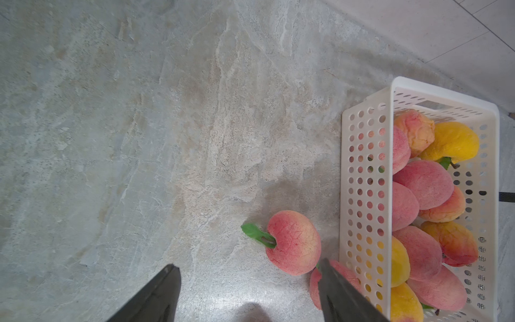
The Euclidean distance from the gripper fingertips to the white perforated basket at (367, 120) is 24.1 centimetres.
Straight-line range from the fingertips to the wrinkled pink peach at (294, 255): 10.8 centimetres.
The orange-pink peach at (455, 238) lies ahead of the gripper tips, along the gripper axis, by 14.5 centimetres.
The orange-pink peach at (455, 238) is positioned to the gripper's right.
